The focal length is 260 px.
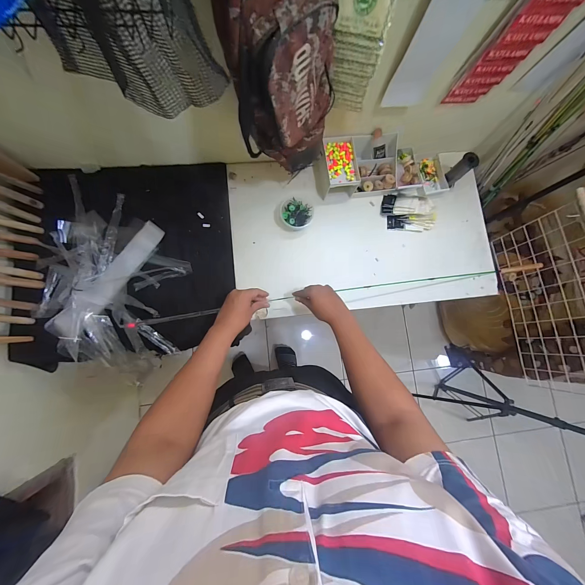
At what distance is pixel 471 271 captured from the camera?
84.2 cm

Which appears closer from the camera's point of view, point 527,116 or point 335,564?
point 335,564

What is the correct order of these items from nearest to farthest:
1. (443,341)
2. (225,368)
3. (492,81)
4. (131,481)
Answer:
(131,481) → (492,81) → (225,368) → (443,341)

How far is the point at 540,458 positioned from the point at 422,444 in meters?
1.84

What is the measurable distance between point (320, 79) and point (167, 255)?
0.57 metres

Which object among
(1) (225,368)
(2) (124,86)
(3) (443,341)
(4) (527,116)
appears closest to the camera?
(2) (124,86)

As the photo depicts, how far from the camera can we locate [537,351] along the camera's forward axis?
96.6 centimetres

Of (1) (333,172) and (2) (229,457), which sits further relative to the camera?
(1) (333,172)

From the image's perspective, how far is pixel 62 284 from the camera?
2.322 feet

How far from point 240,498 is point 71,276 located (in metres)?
0.73

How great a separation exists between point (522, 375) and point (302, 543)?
4.099 feet

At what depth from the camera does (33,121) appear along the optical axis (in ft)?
2.08

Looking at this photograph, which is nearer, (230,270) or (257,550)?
(257,550)

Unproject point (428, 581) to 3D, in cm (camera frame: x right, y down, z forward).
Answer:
(8.9, 18.9, 17.2)

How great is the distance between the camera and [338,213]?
846mm

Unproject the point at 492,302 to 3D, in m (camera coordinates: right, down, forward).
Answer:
(0.857, 0.045, 1.132)

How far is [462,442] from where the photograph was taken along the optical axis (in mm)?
1569

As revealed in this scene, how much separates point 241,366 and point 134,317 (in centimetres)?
74.8

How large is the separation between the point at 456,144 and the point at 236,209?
76.8 cm

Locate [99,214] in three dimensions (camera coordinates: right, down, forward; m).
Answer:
(-0.557, -0.224, 0.759)

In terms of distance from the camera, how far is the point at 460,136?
86.7cm

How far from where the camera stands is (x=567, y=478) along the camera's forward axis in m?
1.44

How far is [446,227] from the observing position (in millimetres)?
857
